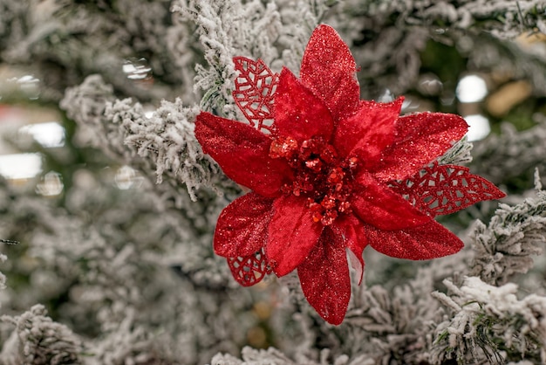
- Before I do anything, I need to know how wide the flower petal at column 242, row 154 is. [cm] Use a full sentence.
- The breadth of the flower petal at column 242, row 154 is about 2.7cm.
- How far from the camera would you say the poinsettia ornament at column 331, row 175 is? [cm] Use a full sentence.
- From the viewpoint of this photo, the poinsettia ornament at column 331, row 175 is 38.5cm away.
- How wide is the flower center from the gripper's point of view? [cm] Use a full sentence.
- Side to side, the width of the flower center is about 3.8cm.
